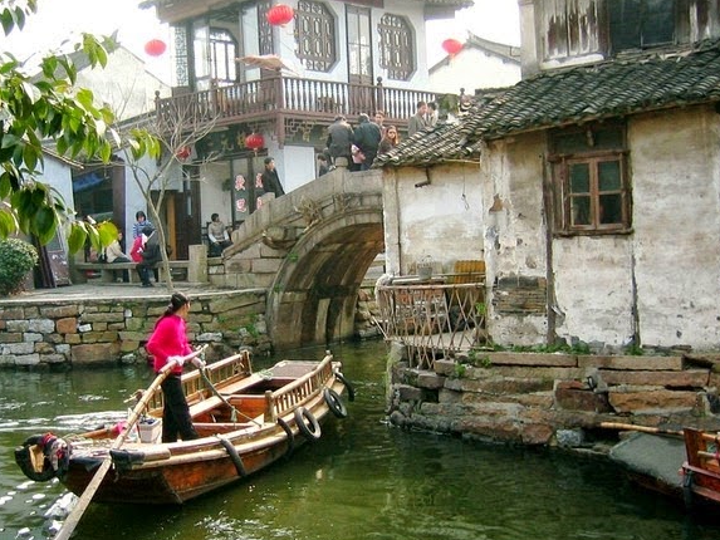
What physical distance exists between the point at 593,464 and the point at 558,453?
0.52m

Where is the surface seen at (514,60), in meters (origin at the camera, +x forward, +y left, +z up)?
(32.68, -5.15, 6.99)

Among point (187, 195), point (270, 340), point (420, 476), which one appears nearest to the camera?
point (420, 476)

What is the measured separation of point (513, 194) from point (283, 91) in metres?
11.3

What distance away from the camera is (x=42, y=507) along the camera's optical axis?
377 inches

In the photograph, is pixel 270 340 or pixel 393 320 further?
pixel 270 340

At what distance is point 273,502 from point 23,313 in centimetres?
1142

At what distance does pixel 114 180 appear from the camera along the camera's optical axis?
25.6m

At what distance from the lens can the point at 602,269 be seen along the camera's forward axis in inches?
442

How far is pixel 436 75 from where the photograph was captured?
3414cm

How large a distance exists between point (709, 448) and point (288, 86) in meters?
15.0

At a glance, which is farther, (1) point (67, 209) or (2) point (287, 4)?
(2) point (287, 4)

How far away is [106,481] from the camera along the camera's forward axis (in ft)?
28.2

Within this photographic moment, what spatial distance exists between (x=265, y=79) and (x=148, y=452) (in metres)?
14.6

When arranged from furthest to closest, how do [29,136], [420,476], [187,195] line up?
[187,195], [420,476], [29,136]

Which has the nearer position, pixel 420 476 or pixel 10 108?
pixel 10 108

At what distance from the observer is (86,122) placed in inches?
155

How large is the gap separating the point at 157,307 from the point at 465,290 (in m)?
8.25

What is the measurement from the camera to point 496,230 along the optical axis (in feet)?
39.8

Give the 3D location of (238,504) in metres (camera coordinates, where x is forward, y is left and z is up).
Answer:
(9.71, 1.24, -2.38)

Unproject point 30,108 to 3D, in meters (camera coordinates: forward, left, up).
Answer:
(3.77, 1.30, 0.64)

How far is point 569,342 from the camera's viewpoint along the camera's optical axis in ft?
37.9

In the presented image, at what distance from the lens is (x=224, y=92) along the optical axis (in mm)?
23233
